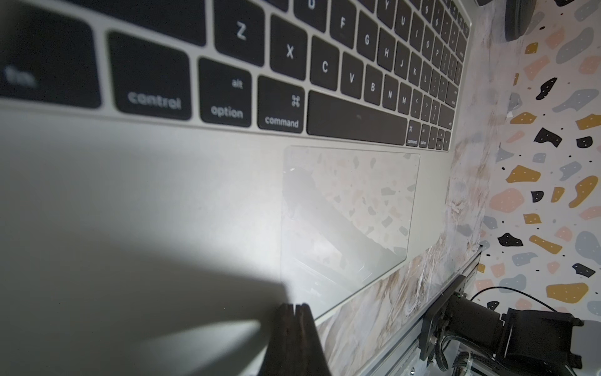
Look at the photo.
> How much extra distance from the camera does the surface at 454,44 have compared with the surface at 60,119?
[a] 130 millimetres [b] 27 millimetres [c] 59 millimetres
a
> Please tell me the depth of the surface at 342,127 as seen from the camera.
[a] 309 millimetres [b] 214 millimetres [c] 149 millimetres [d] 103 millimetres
d
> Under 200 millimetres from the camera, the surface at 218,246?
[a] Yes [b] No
a
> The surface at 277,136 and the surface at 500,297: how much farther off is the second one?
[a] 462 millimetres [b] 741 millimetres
a
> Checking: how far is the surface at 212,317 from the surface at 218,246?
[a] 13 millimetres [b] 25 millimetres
b
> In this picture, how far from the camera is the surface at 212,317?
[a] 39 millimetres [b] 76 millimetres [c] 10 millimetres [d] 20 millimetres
b
